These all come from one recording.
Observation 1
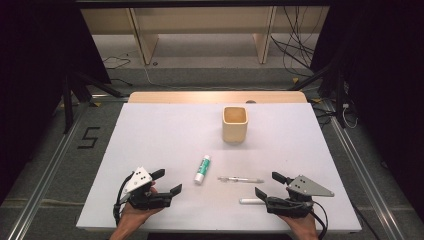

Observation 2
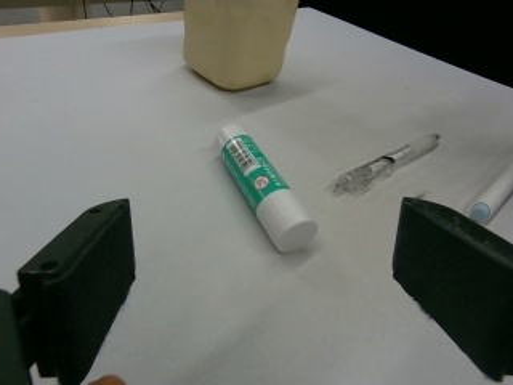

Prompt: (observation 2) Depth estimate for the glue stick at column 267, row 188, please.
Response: About 20.2 centimeters

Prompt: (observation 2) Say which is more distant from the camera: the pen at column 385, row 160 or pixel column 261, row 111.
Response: Pixel column 261, row 111

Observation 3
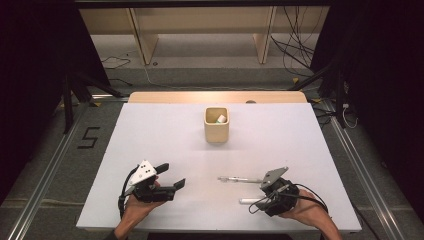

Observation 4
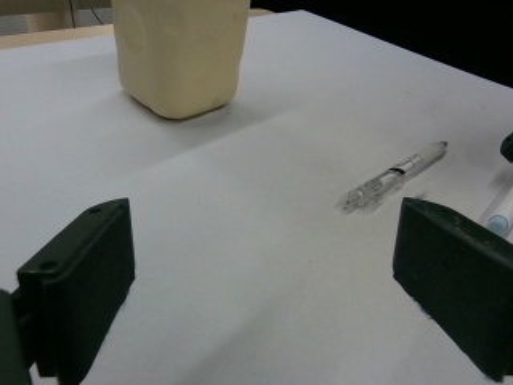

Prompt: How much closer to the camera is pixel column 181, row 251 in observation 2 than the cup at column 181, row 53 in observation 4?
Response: 4.9 centimeters

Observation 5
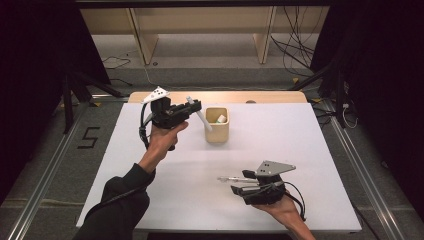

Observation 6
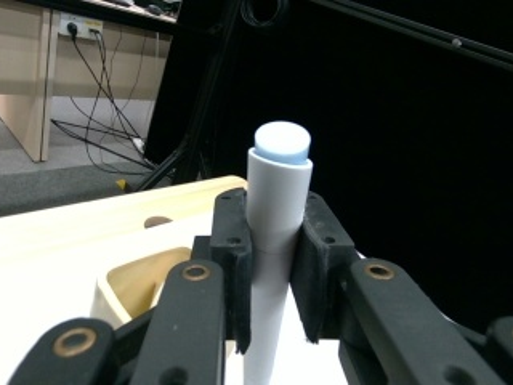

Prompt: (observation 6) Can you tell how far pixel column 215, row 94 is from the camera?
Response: About 138.6 centimeters

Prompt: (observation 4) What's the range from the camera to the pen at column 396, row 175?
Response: About 26.1 centimeters

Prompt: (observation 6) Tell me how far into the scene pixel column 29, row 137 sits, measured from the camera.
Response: About 156.2 centimeters

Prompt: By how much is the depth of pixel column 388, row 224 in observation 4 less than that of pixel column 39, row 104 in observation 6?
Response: 121.6 centimeters

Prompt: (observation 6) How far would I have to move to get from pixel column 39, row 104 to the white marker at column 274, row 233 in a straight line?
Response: About 170.1 centimeters

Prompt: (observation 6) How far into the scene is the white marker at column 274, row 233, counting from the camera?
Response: About 8.9 centimeters

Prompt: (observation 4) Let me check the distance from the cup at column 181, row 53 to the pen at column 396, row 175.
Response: About 17.6 centimeters

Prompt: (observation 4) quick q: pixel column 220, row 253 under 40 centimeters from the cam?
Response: Yes

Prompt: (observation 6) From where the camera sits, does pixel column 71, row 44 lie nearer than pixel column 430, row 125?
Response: No

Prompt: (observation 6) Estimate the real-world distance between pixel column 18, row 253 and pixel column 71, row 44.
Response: About 134.5 centimeters

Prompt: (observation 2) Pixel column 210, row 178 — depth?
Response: About 23.6 centimeters

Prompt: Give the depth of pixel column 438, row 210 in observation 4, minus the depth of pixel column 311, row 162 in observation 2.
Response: -18.3 centimeters

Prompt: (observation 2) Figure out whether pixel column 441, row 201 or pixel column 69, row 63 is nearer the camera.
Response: Pixel column 441, row 201

